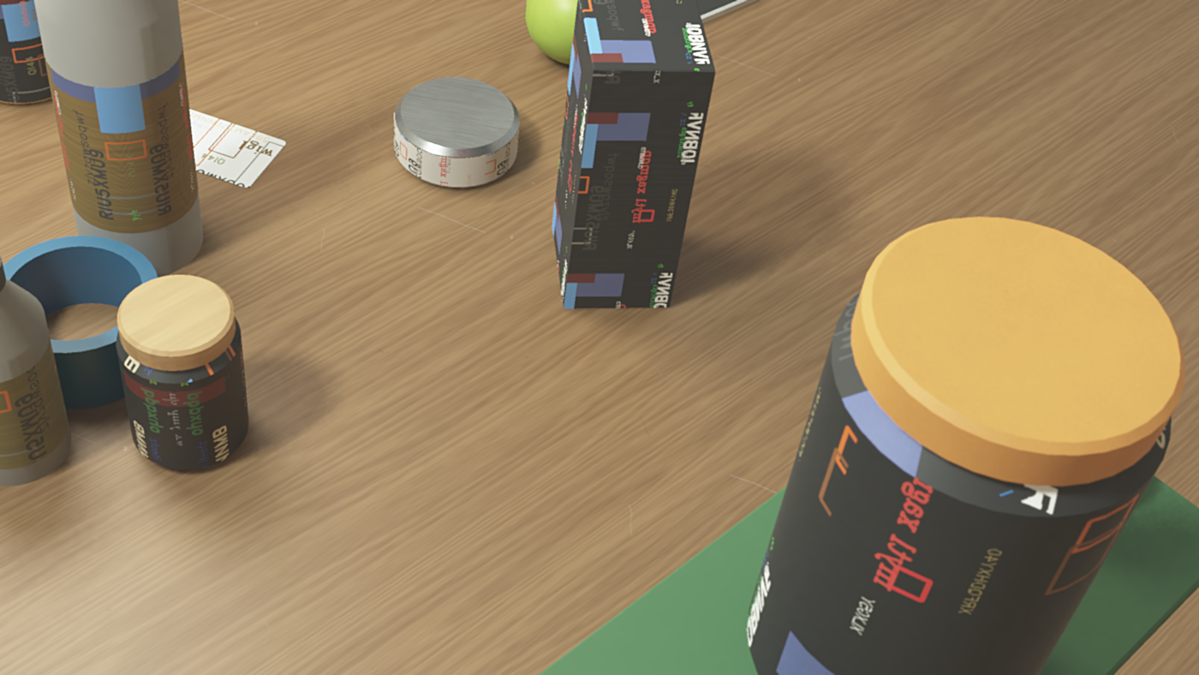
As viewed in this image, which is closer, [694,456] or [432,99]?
[694,456]

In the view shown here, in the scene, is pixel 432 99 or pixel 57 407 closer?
pixel 57 407

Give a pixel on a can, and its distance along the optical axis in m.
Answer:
[456, 132], 1.051 m

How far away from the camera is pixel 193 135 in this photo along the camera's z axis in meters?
1.07

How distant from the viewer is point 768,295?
1026mm

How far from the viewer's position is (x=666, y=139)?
903mm

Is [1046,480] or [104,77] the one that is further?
[104,77]

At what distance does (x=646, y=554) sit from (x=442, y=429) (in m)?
0.14

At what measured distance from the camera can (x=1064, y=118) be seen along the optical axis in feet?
3.91

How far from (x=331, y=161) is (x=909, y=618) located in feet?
2.47

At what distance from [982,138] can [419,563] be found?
1.844 feet

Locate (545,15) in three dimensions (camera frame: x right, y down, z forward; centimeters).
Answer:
(-3.9, -23.2, 113.0)

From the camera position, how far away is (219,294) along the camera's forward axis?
840 millimetres

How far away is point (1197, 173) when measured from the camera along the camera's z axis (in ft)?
3.81

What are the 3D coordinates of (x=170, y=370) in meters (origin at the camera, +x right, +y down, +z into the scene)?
(-0.223, 0.017, 0.817)

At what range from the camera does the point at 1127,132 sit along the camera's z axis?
1.19 meters

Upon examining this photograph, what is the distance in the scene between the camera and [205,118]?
3.565 ft

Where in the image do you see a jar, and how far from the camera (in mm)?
[182,372], 821 mm

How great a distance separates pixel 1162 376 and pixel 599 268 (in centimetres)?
62.9
